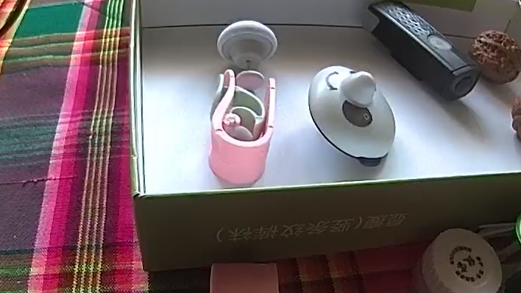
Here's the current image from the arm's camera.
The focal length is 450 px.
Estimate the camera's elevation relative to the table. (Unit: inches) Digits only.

4.9

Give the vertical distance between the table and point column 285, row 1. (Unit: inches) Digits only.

0.7

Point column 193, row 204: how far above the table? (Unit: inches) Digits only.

1.4

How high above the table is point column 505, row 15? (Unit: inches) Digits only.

1.0

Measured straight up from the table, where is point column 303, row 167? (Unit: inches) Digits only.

0.0

